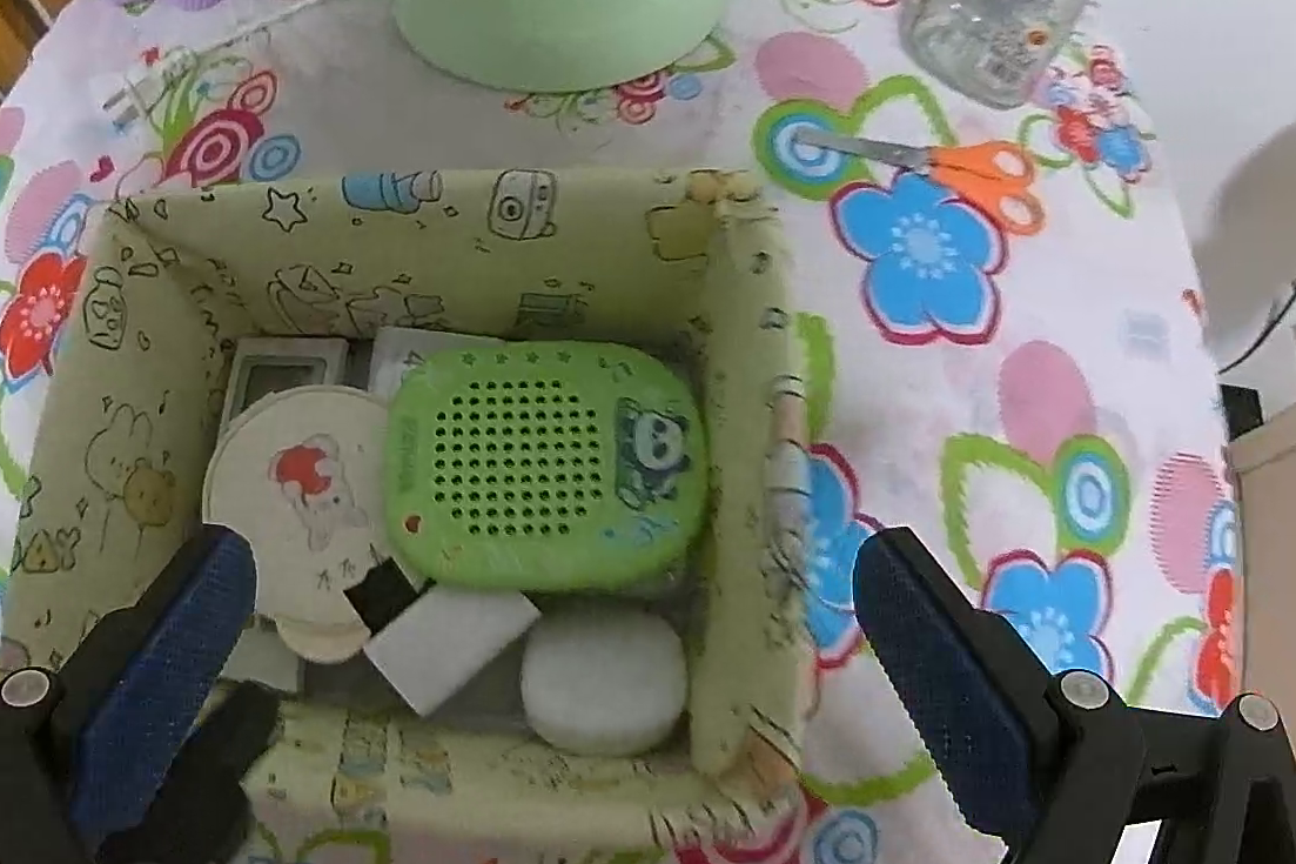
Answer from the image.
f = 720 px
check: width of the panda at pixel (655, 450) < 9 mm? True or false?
False
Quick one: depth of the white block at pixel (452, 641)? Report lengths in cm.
18.4
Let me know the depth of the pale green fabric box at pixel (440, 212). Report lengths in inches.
7.4
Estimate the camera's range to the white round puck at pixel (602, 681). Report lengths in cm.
18.4
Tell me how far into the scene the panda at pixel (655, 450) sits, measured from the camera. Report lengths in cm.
20.2
